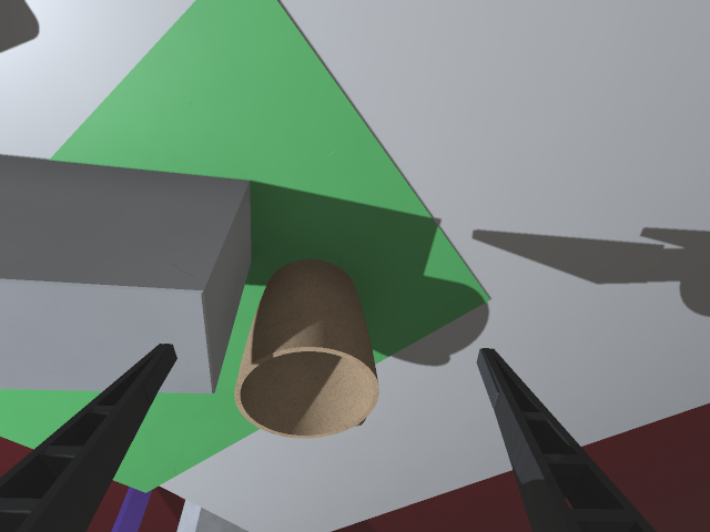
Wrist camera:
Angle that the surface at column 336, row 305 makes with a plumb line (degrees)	3
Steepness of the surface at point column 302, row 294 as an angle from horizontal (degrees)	86
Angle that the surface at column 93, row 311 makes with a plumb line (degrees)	90
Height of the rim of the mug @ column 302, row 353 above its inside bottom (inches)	3.4
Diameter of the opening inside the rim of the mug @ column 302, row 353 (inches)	2.9
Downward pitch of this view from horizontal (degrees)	56
